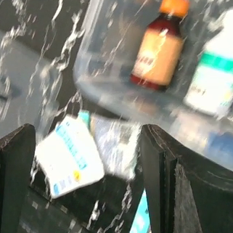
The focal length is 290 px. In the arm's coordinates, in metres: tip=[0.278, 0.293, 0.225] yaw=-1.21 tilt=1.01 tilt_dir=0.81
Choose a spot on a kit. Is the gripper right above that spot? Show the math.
Kit: at (110, 36)
Where the gripper would land: (172, 114)
Error right in the picture: about -0.055 m
Error up in the picture: about 0.074 m
Picture right, in the arm's axes = (cos(yaw), sin(yaw)) = (cos(-1.21), sin(-1.21)) = (0.353, -0.936)
Picture up, in the arm's axes = (-sin(yaw), cos(yaw)) = (0.936, 0.353)
Move = error right * picture right + error up * picture up = -0.055 * (0.353, -0.936) + 0.074 * (0.936, 0.353) = (0.050, 0.078) m
Goal = tip + move = (0.278, 0.293) + (0.050, 0.078) = (0.328, 0.371) m
Distance to move = sqrt(0.050^2 + 0.078^2) = 0.093 m
Lined up (within 0.02 m)? 0.093 >= 0.02, so no
